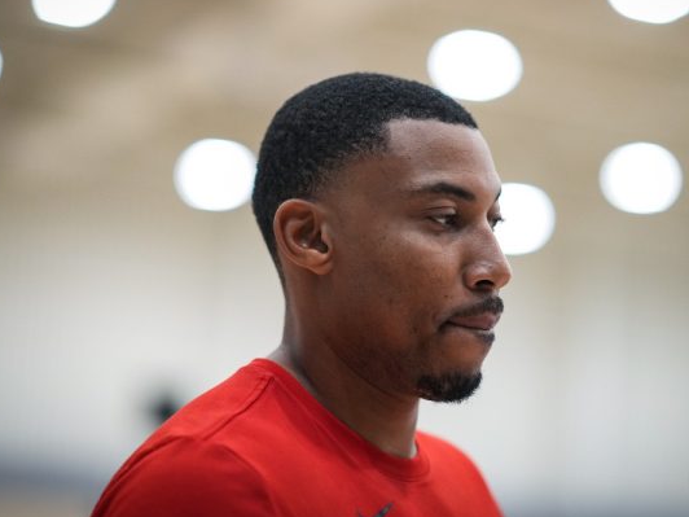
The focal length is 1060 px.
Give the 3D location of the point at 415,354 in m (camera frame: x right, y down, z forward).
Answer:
(0.09, 0.12, 1.28)

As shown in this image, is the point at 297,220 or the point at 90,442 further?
the point at 90,442

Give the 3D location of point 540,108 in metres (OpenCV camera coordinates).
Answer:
(0.87, -0.67, 4.68)

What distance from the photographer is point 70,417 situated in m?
3.82

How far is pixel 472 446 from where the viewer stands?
14.7ft

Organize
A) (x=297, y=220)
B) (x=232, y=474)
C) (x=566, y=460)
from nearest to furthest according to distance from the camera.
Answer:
(x=232, y=474), (x=297, y=220), (x=566, y=460)

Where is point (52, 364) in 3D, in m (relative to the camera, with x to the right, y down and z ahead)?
(-1.04, 0.38, 3.81)

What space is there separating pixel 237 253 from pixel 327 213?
2950 millimetres

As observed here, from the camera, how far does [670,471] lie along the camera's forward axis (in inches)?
189

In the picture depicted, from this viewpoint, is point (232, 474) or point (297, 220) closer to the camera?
point (232, 474)

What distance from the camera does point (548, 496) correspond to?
4542 mm

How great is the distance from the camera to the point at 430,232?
50.5 inches

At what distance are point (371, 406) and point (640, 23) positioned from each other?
3445mm

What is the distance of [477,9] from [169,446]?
3.37m

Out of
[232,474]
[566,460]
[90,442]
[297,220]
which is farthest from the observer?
[566,460]

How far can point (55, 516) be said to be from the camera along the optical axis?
3710mm

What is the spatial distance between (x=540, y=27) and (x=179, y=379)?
202cm

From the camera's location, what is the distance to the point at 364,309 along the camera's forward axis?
1291 mm

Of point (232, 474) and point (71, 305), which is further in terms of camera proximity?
point (71, 305)

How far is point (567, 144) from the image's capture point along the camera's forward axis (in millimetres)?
4784

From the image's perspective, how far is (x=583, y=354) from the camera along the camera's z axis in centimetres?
474

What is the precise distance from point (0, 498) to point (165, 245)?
3.62ft

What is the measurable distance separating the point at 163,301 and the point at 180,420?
290 cm
